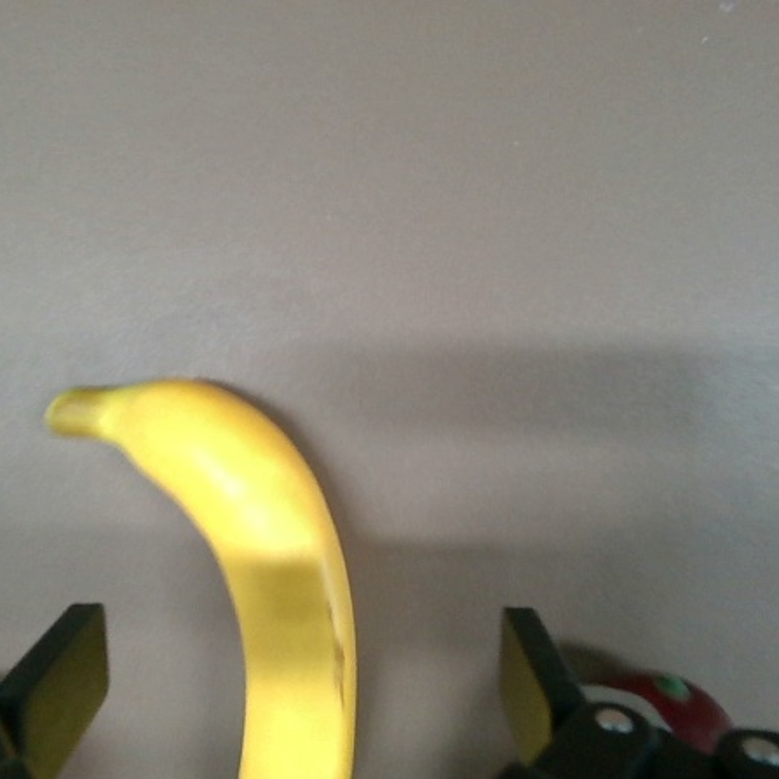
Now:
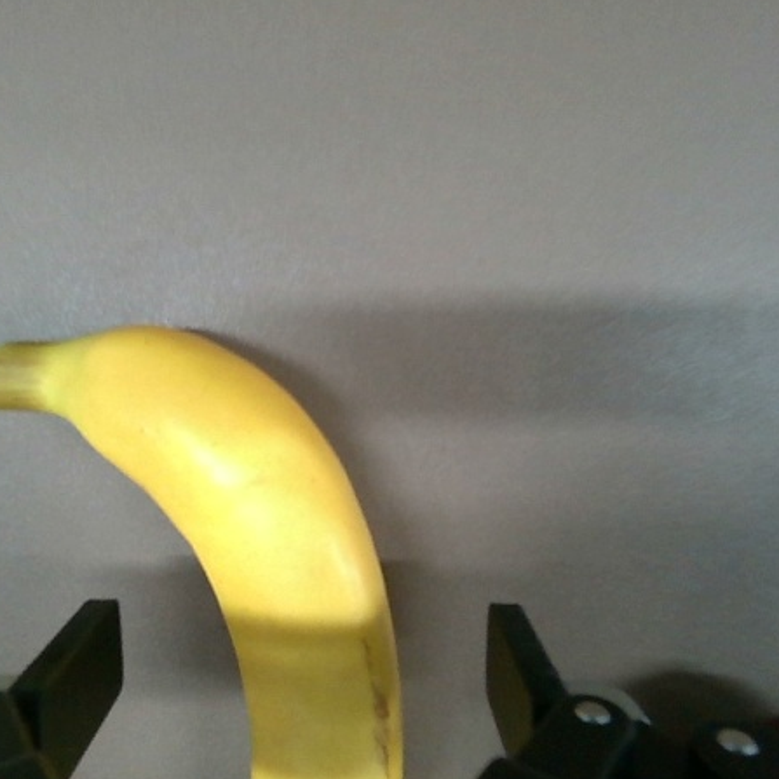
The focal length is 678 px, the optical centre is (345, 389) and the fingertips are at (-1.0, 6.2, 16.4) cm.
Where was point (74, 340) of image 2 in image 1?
[125, 388]
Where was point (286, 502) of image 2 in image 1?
[276, 509]
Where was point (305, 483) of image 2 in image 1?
[290, 497]
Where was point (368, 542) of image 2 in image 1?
[335, 541]
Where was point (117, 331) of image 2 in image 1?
[157, 383]
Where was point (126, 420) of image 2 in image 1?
[163, 448]
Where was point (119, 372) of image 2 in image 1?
[159, 413]
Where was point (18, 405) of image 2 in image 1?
[81, 433]
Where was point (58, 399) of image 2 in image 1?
[113, 431]
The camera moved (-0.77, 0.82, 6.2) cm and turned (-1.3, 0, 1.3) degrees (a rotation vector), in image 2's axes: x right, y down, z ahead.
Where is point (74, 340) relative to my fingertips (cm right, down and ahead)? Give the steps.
In image 1: (125, 388)
Lens distortion: small
Without the rotation = (125, 388) rotated by (1.3, 0, -1.3) degrees = (125, 378)
Disparity in x = 125 - 74 = 51 px
Pixels from centre = 125 - 345 = -220 px
Depth = (focal length * move right - pixels from centre * move ahead) / disparity = (678 * (-0.77) - (-220) * 6.2) / 51 = (-522.06 - (-1364)) / 51 = 841.94 / 51 = 16.5 cm
Right of the camera = (x - centre x) * depth / focal length = (74 - 345) * 16.5 / 678 = -6.6 cm
Down from the camera = (y - centre y) * depth / focal length = (340 - 389) * 16.5 / 678 = -1.2 cm
Offset = (right, down, depth) - fingertips = (-6.6, -1.2, 16.5) - (-1.0, 6.2, 16.4) = (-5.6, -7.4, 0.1) cm
Would closing now pinch that exact spot? no
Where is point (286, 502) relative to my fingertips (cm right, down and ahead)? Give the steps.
In image 1: (276, 509)
Lens distortion: small
Without the rotation = (276, 509) rotated by (1.3, 0, -1.3) degrees = (279, 495)
Disparity in x = 279 - 286 = -7 px, too small to triangulate
Depth: about 14.5 cm
Right of the camera = (x - centre x) * depth / focal length = (286 - 345) * 14.5 / 678 = -1.3 cm
Down from the camera = (y - centre y) * depth / focal length = (502 - 389) * 14.5 / 678 = 2.4 cm
Offset = (right, down, depth) - fingertips = (-1.3, 2.4, 14.5) - (-1.0, 6.2, 16.4) = (-0.3, -3.8, -1.9) cm
Would closing now pinch that exact spot? no
